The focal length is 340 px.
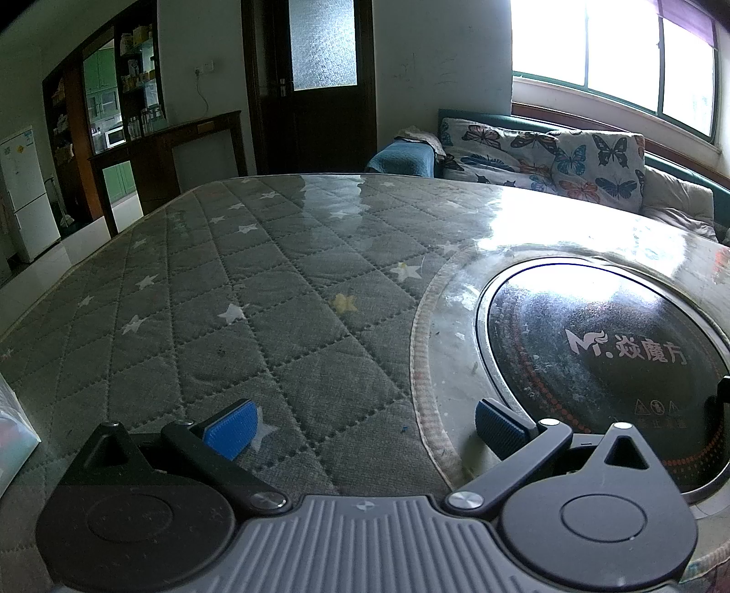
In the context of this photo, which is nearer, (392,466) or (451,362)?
(392,466)

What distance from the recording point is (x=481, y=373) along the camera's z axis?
7.13 inches

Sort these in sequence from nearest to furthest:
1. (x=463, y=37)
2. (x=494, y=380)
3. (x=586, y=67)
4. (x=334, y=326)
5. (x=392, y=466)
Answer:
(x=392, y=466)
(x=494, y=380)
(x=334, y=326)
(x=463, y=37)
(x=586, y=67)

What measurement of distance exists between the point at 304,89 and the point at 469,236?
96.53 inches

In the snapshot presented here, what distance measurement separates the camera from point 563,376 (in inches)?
6.84

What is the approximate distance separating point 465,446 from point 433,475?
0.073 ft

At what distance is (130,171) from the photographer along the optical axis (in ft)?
9.45

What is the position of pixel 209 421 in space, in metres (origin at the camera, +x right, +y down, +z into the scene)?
(-0.059, 0.038, 0.111)

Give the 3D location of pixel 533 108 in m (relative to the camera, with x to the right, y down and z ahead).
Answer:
(1.021, -1.301, 1.612)

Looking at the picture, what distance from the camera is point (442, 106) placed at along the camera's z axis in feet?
5.28

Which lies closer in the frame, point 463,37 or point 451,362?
point 451,362

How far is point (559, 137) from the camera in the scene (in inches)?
52.66

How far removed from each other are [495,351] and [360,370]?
0.08 metres

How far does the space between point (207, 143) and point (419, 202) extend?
238.7 cm

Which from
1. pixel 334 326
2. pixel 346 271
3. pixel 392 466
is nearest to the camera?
pixel 392 466

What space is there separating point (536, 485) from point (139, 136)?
2712mm

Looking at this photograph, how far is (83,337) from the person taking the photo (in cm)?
20.9

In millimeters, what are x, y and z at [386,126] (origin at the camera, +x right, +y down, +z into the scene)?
(106, -1133, 1764)

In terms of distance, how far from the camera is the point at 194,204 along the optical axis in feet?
1.49

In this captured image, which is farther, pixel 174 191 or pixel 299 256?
pixel 174 191

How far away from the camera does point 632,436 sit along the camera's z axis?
0.236ft

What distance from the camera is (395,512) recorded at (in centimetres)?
5.6

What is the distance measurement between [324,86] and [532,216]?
2340 millimetres
